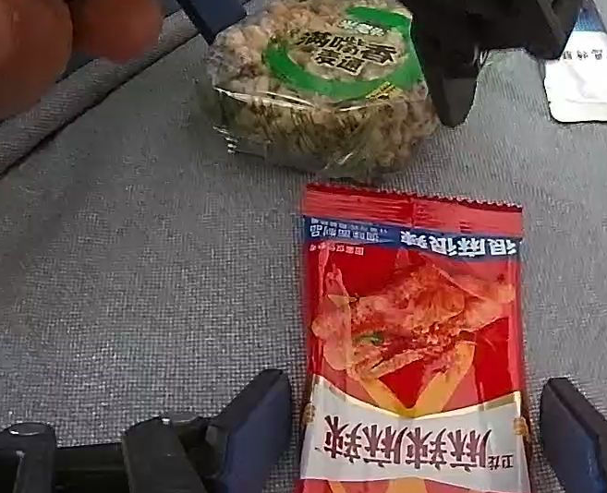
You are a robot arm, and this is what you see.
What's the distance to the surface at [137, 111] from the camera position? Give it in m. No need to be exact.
0.25
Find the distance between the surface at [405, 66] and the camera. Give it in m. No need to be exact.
0.21
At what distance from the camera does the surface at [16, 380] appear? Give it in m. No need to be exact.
0.18
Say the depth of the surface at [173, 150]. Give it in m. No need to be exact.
0.24
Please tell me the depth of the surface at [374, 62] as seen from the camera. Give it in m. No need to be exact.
0.21
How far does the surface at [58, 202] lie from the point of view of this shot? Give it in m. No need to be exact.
0.22
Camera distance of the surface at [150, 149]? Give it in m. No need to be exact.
0.24
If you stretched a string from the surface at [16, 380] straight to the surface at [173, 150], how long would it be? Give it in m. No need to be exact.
0.10
